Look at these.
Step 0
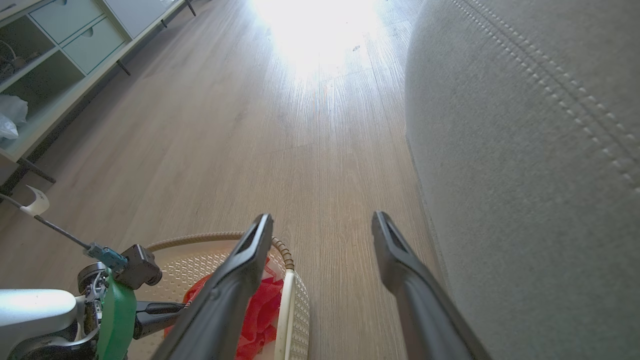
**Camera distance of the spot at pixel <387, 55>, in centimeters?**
81

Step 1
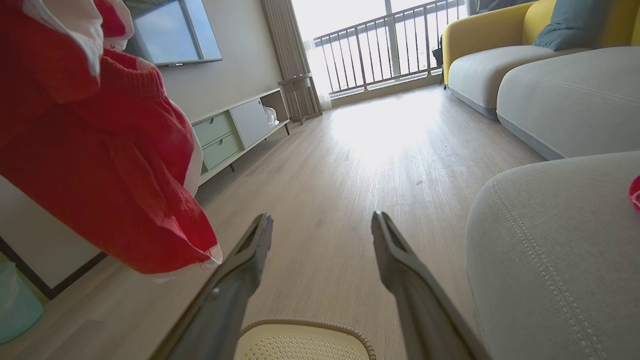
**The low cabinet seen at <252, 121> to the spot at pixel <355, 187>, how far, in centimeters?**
116

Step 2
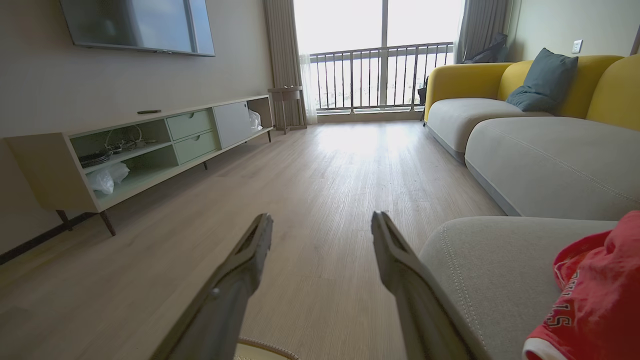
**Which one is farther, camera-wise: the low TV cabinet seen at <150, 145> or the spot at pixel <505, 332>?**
low TV cabinet seen at <150, 145>

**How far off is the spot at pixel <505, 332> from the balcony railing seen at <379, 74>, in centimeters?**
337

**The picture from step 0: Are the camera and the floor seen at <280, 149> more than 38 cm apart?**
yes

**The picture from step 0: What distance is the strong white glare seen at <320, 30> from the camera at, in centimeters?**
109

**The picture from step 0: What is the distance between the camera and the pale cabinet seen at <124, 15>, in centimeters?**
131

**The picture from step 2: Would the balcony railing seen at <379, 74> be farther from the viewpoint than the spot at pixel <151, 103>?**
yes

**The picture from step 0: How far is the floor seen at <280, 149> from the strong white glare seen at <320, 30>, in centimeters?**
73

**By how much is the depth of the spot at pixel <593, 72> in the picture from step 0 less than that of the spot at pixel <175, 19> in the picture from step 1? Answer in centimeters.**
163

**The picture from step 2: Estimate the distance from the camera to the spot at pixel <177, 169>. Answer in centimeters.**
148

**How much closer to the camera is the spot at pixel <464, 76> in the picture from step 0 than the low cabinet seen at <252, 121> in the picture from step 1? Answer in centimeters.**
179

